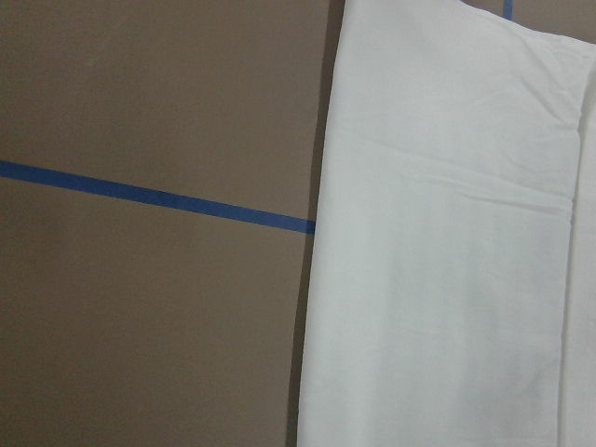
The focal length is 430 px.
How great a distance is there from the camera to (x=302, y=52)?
13.14 inches

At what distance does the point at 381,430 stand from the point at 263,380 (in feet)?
0.32

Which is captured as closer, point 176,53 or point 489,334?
point 176,53

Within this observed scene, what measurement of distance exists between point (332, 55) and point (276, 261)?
169 millimetres

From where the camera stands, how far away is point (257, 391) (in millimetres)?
294

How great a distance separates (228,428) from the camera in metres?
0.29

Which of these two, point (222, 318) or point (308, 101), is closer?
point (222, 318)

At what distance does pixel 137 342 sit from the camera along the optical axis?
276 mm

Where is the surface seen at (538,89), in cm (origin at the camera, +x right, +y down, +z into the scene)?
(22.2, -12.6, 39.9)

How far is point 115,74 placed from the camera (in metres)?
0.29

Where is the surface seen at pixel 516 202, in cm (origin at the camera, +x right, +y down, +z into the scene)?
(18.9, -2.0, 37.5)

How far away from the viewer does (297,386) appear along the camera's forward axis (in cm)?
30.2

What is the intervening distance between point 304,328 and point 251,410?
2.55 inches

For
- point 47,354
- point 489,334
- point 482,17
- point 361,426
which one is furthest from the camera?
point 482,17

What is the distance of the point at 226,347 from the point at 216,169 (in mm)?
122

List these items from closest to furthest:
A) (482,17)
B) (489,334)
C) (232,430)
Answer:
(232,430) < (489,334) < (482,17)

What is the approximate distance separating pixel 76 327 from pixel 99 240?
0.180 feet

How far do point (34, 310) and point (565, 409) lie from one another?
0.41 metres

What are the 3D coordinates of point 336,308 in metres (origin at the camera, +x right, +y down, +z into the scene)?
(0.028, 0.060, 0.314)

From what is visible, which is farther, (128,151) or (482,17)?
(482,17)

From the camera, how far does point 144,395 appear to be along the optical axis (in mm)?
273

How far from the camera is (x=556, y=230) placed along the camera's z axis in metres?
0.38

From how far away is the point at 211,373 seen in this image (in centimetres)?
28.7
